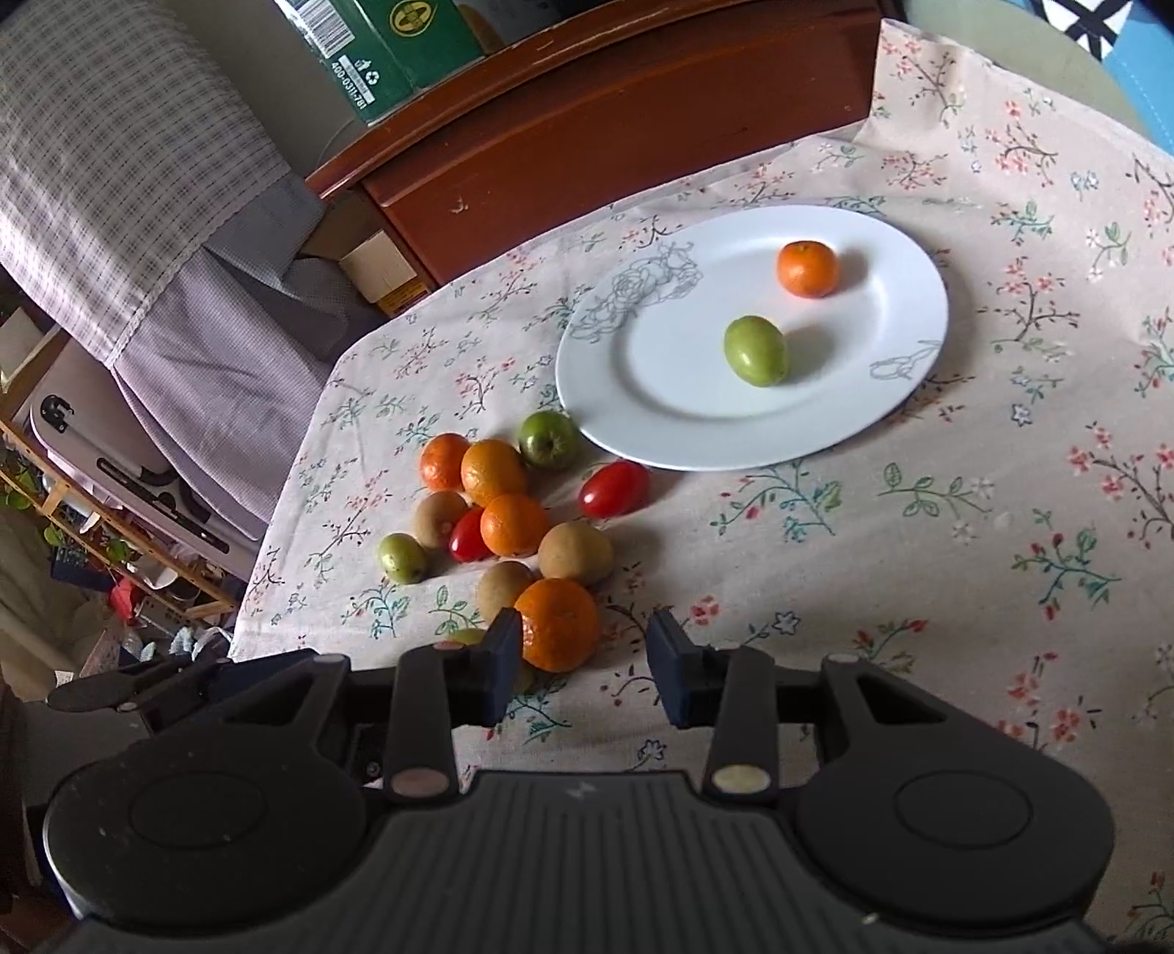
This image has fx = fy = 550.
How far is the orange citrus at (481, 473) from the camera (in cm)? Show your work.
Real size ≈ 3.1 cm
Opposite edges: (460, 481), (521, 460)
Size in the image = √((521 - 460)² + (481 - 460)²) = 65 px
Distance from the camera = focal length × real size / size in the image = 550 × 3.1 / 65 = 26.2 cm
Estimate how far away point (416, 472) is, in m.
0.329
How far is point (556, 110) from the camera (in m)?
0.328
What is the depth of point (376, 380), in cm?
43.9
